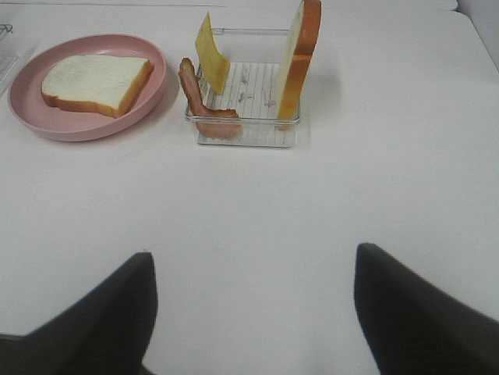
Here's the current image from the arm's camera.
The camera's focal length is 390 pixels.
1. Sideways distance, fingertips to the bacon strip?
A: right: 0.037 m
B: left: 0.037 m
B
